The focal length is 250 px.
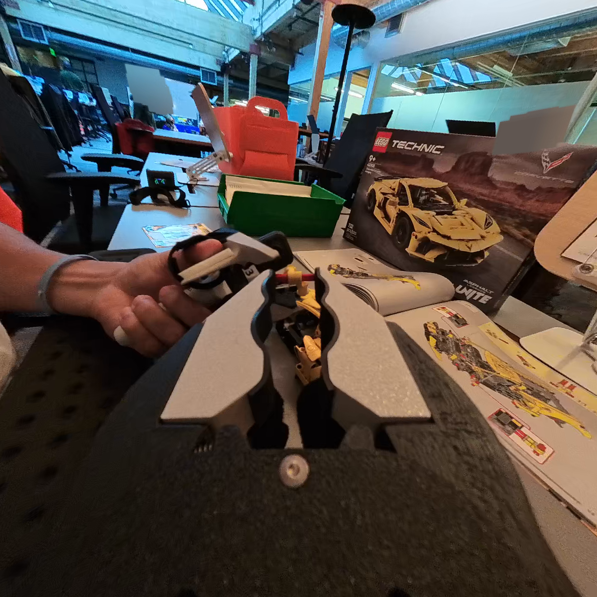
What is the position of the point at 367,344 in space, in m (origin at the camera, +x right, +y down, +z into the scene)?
(0.023, 0.016, 0.084)

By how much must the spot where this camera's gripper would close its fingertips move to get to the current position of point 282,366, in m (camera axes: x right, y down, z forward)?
(-0.017, 0.090, 0.125)

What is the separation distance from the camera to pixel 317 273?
0.130 meters

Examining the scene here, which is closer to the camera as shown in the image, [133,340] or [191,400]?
[191,400]

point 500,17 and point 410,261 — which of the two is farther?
point 500,17

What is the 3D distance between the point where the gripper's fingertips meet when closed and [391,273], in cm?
42.7

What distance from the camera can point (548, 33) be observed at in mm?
3017

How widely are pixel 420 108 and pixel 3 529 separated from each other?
5874mm

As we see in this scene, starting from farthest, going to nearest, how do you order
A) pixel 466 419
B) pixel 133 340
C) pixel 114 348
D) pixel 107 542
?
pixel 114 348 > pixel 133 340 > pixel 466 419 > pixel 107 542

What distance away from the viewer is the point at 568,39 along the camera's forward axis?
302.8cm

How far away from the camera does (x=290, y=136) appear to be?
3.411ft

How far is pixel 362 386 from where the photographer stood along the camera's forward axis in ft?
0.232

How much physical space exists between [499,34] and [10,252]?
211.49 inches

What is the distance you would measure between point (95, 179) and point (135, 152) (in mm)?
2378

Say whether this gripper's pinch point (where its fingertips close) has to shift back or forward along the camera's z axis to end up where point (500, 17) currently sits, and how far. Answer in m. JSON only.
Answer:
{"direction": "forward", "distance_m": 2.986}

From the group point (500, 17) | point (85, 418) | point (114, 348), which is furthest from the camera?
point (500, 17)

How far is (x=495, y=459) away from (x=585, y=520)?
26.2 centimetres

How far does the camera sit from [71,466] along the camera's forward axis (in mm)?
155

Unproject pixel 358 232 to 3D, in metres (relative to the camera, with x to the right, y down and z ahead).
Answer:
(0.154, -0.170, 0.646)

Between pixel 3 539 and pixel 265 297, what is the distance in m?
0.182

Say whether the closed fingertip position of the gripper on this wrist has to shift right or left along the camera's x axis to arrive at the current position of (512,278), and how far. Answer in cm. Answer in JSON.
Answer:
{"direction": "right", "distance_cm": 35.4}

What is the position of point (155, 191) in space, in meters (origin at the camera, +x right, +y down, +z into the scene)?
(-0.409, -0.306, 0.714)

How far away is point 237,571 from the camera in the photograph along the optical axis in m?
0.038

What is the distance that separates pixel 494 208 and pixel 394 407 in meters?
0.492

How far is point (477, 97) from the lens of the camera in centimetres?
361.8

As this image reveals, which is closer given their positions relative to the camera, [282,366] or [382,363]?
[382,363]

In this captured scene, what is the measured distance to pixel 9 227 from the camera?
271 millimetres
